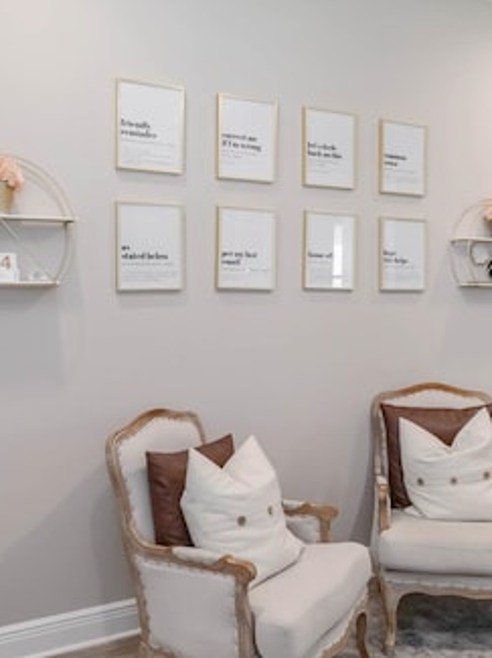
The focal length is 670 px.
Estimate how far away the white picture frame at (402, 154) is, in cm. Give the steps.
Edge pixels: (403, 122), (402, 196)
Physical size ≈ 35.9 cm
Apparent size = sqrt((403 - 402)^2 + (196 - 122)^2) = 74 px
Depth = focal length * physical size / apparent size = 670 * 35.9 / 74 = 325.0 cm
